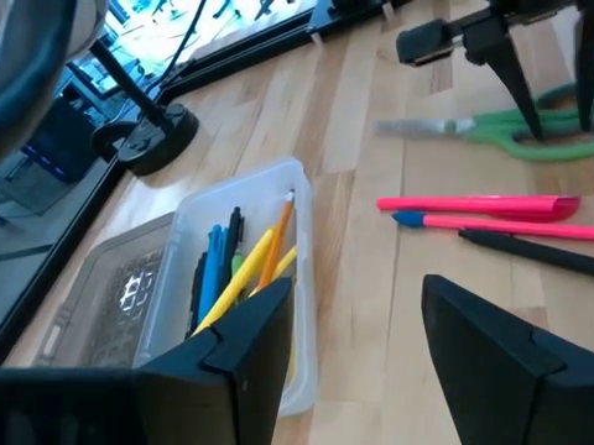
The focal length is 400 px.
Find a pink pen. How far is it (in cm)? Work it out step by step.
Position in the image: (475, 204)
Edge pixels: (378, 208), (578, 208)
Apparent span = 578 - 378 = 200 px
Physical span: about 13.5 cm
Distance from the camera = focal length * physical span / apparent span = 400 * 13.5 / 200 = 27.0 cm
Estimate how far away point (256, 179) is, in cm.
37.4
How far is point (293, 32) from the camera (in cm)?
59.4
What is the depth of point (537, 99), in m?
0.317
